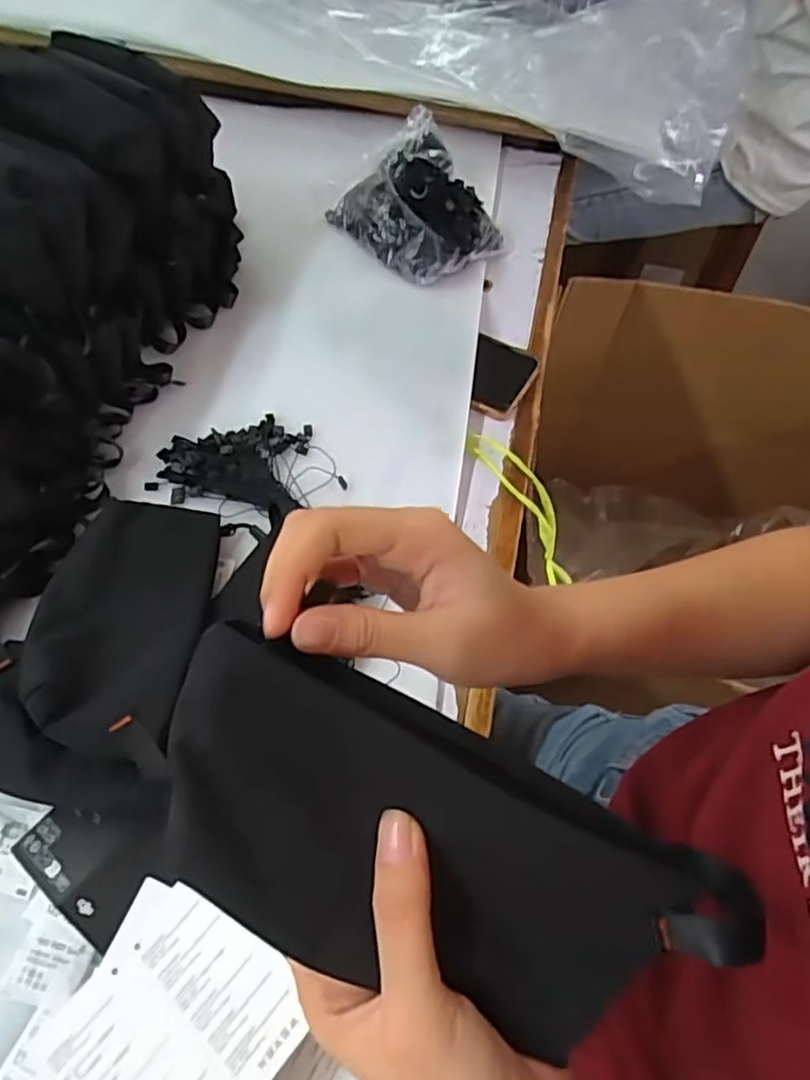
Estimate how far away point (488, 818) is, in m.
0.22
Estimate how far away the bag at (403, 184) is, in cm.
65.1
